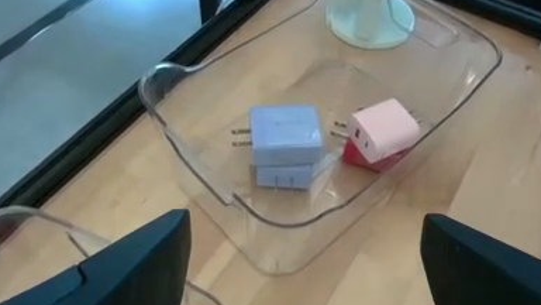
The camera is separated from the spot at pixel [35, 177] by 15 inches.
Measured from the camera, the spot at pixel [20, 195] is 15 inches away.
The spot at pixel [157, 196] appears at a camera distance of 15 inches.
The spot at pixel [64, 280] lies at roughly 3 inches from the camera.
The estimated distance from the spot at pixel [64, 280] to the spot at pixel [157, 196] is 13 inches.
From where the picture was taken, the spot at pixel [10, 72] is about 66 inches away.
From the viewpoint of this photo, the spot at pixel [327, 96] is 19 inches away.
